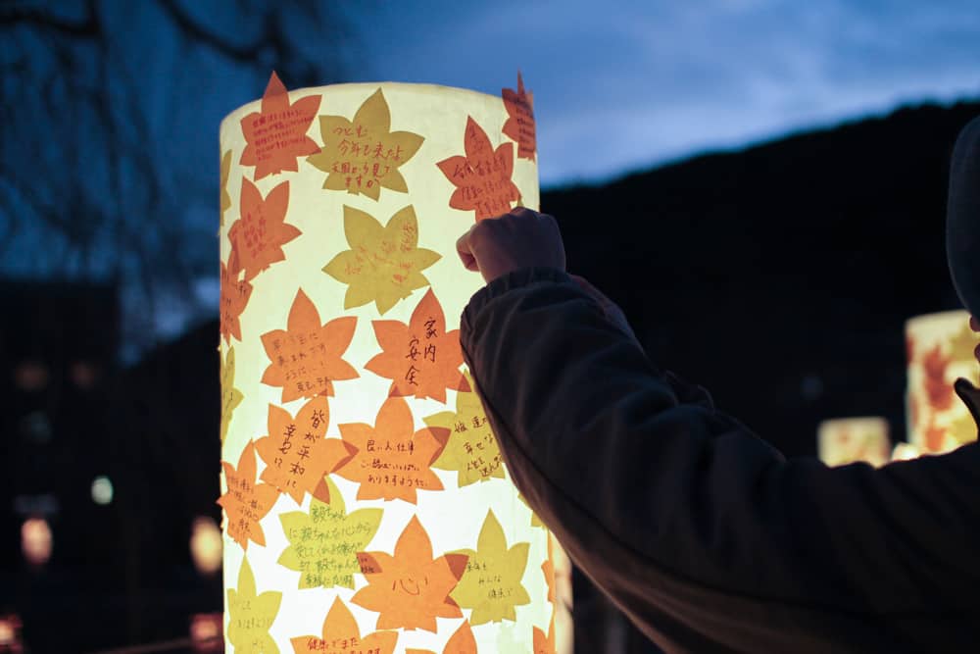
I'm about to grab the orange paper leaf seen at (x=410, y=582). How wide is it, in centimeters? That'd be about 8.7 cm.
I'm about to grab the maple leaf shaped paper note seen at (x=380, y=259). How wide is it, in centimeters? That'd be about 8.9 cm.
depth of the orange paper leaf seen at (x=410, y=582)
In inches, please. 39.7 in.
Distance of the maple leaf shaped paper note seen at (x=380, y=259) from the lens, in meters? Looks like 1.033 m.
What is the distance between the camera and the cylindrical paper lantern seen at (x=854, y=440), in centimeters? 493.5 cm or so.
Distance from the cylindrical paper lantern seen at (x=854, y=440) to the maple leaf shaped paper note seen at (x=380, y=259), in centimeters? Estimated: 416.1 cm.
